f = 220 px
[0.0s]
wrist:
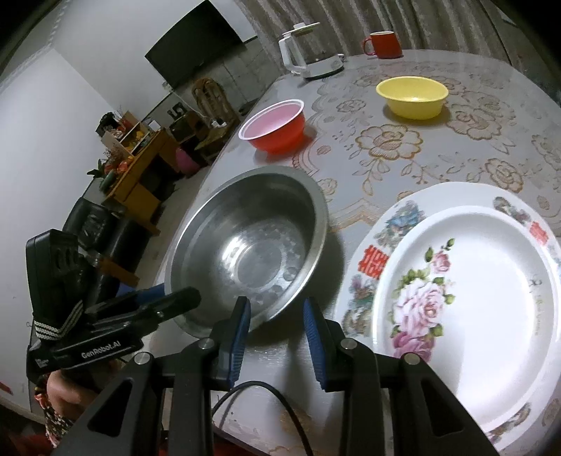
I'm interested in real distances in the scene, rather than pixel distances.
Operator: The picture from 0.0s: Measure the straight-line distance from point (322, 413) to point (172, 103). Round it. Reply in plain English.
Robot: I get 2.9 m.
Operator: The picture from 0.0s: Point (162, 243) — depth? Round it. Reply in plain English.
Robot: Around 2.2 m.
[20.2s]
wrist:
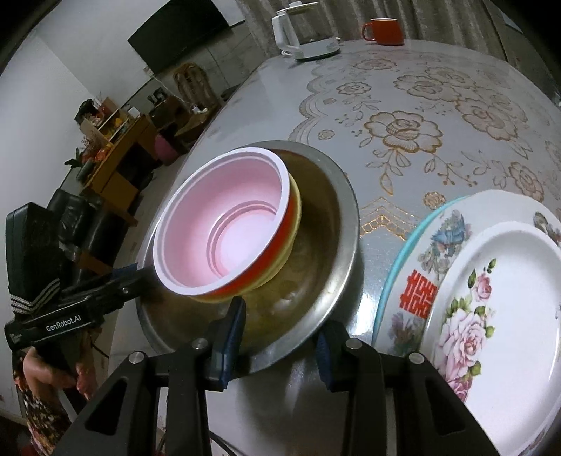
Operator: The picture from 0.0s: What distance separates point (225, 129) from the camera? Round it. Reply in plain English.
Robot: Looks like 1.9 m.
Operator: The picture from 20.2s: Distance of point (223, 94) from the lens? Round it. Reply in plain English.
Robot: 1.6 m from the camera.
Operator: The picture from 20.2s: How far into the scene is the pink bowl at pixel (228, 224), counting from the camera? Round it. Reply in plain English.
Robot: The camera is 0.2 m from the pink bowl at pixel (228, 224).
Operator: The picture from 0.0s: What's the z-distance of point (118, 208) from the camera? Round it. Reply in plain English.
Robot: Roughly 2.0 m from the viewpoint.
